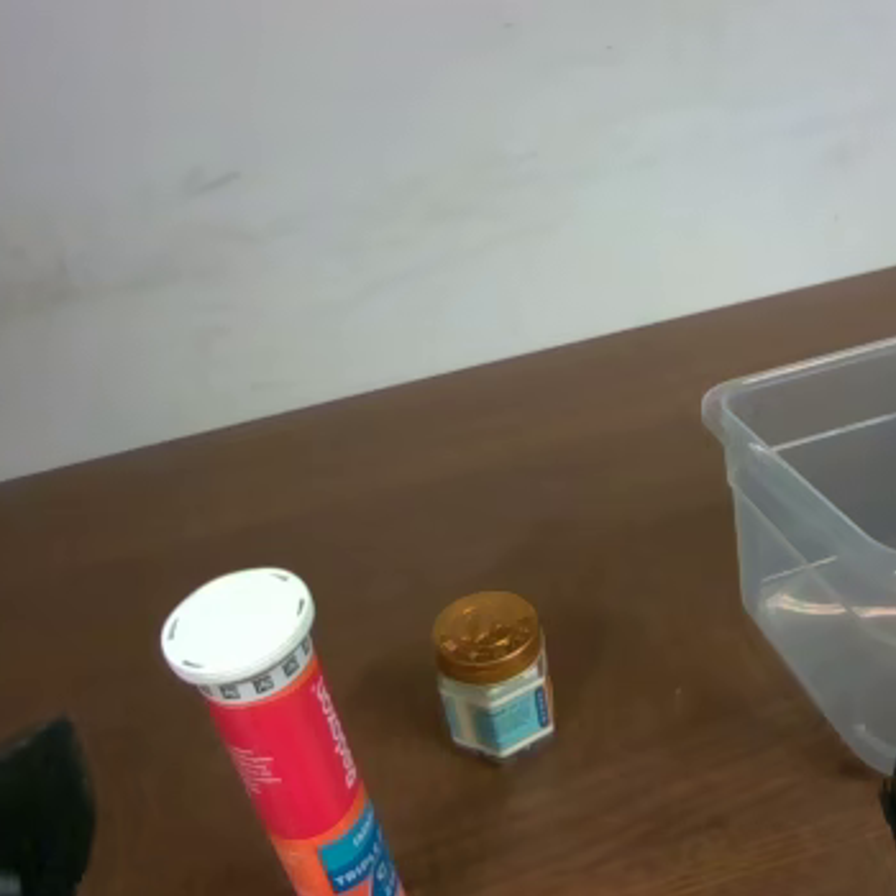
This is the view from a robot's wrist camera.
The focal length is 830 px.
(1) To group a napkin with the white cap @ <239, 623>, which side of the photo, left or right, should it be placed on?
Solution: left
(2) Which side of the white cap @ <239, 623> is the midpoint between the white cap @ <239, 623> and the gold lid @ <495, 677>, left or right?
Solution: right
